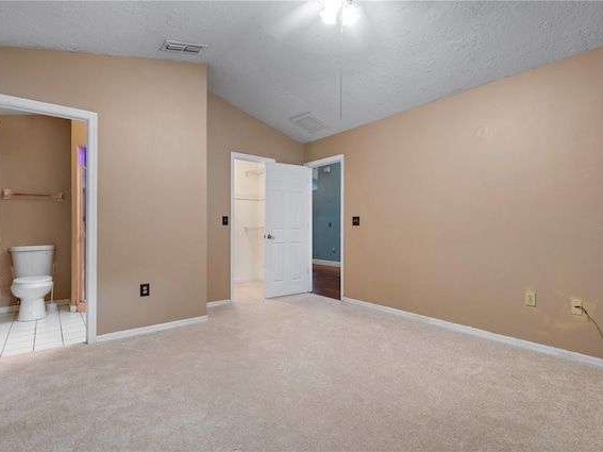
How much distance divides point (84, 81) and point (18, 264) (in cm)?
240

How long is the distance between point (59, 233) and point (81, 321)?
136 centimetres

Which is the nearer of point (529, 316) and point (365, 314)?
point (529, 316)

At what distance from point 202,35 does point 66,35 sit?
1.02 metres

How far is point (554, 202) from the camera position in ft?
8.81

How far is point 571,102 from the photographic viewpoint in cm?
260

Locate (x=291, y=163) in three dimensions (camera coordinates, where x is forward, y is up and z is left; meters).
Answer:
(5.07, 0.97, 0.15)

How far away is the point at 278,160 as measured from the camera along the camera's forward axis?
4908 mm

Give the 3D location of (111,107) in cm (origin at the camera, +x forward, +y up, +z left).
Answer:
(293, 106, 171)

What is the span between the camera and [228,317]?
145 inches

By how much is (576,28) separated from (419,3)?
1117 mm

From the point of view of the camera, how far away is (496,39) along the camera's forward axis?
2556 millimetres

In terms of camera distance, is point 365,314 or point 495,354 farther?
point 365,314

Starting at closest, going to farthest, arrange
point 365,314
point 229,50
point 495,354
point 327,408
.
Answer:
point 327,408 < point 495,354 < point 229,50 < point 365,314

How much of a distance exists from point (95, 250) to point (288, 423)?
2.23m

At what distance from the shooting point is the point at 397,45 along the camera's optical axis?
2795mm

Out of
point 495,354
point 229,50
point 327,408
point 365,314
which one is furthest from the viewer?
point 365,314

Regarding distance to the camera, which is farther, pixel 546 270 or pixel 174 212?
pixel 174 212

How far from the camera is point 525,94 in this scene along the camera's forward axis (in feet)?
9.29

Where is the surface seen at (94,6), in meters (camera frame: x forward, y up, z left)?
(2.26, 1.52, 1.44)

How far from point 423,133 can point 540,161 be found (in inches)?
46.2

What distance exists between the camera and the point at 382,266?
405 cm

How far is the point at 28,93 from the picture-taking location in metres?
2.57
